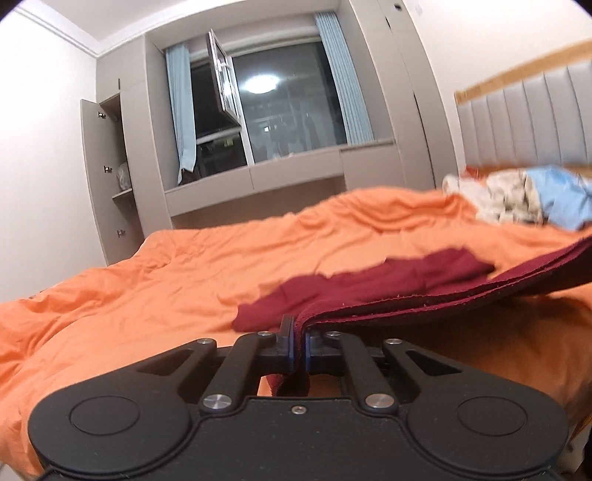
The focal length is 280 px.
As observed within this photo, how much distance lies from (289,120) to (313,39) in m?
1.007

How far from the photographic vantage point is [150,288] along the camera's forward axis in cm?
85.8

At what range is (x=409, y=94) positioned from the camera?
1865mm

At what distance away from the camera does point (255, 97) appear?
2599 mm

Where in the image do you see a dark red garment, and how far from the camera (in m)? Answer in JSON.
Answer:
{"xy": [374, 281], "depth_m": 0.512}

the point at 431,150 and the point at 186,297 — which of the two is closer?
the point at 186,297

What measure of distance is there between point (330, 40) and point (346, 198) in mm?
2133

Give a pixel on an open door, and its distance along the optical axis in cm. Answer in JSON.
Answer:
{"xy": [100, 178], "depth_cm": 177.9}

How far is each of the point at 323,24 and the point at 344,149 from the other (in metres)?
1.579

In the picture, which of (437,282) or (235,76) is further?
(235,76)

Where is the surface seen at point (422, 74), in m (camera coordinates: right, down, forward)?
(1.049, -1.555, 1.822)

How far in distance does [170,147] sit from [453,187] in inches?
86.88

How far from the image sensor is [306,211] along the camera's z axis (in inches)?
46.94

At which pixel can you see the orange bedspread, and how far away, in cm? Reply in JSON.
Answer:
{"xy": [185, 266], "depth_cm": 112.6}

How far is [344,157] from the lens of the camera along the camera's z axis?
196.5cm

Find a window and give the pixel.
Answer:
(274, 104)

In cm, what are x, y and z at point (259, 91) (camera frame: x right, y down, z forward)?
(-44.1, -177.3, 258.4)

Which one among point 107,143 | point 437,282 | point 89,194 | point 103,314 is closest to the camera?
point 437,282

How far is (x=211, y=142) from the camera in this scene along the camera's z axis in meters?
2.559

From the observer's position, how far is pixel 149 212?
1955 mm

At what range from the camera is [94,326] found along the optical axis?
52.3 cm
